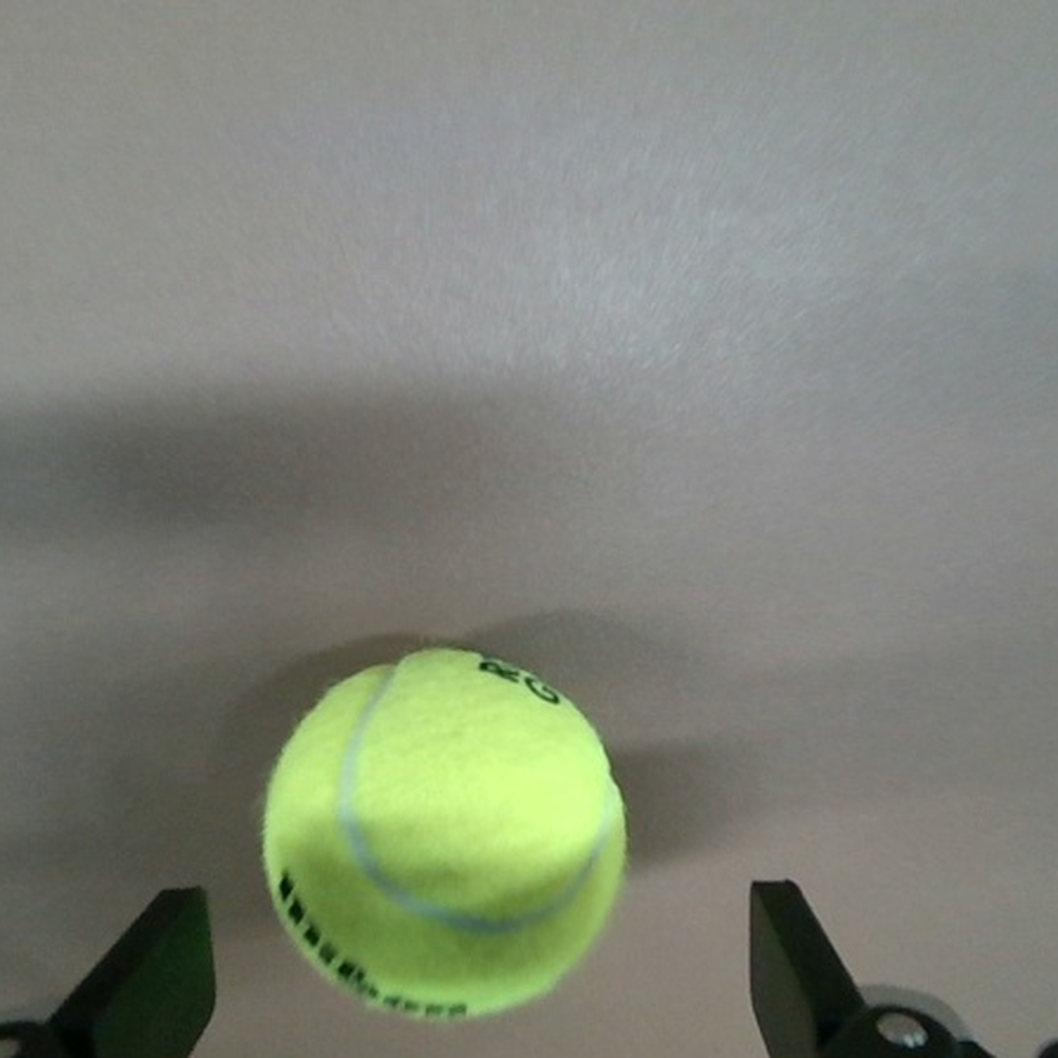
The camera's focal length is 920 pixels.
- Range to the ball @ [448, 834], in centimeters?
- roughly 14.6 cm
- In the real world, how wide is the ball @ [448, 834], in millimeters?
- roughly 62 mm
